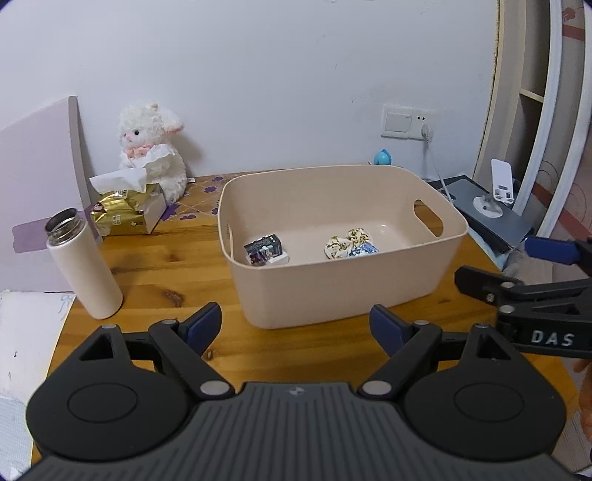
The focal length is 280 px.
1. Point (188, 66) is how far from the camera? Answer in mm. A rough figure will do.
502 millimetres or so.
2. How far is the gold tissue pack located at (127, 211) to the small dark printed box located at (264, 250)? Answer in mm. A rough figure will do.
It comes to 297 millimetres.
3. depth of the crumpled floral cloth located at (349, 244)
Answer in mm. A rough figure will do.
Roughly 422 millimetres from the viewpoint.
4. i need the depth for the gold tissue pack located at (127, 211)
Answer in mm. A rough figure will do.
I'd estimate 459 millimetres.
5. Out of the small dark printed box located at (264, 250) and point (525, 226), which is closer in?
Closer: the small dark printed box located at (264, 250)
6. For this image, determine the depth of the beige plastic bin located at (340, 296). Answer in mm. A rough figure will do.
The beige plastic bin located at (340, 296) sits about 288 millimetres away.
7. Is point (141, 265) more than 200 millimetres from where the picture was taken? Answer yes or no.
yes
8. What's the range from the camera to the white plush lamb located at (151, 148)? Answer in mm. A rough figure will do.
Approximately 496 millimetres.
